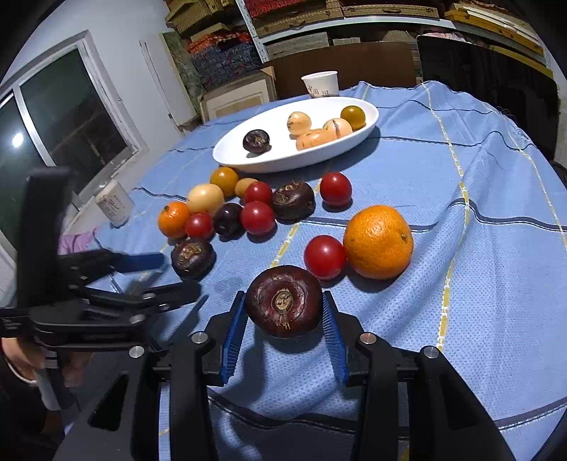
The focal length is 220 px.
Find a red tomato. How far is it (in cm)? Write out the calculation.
Location: (323, 255)
Endpoints: (308, 243), (341, 271)
Size in pixels = sqrt((341 - 308)^2 + (271 - 243)^2) = 43 px
True size ≈ 2.9 cm
Distance = focal length * true size / size in pixels = 220 * 2.9 / 43 = 14.8 cm
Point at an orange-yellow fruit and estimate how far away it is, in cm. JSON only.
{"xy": [376, 240], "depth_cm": 11.3}
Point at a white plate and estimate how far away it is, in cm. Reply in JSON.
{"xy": [229, 153], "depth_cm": 32.0}
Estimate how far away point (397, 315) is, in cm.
10.1
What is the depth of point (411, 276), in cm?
10.9
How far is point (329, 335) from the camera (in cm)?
9.2
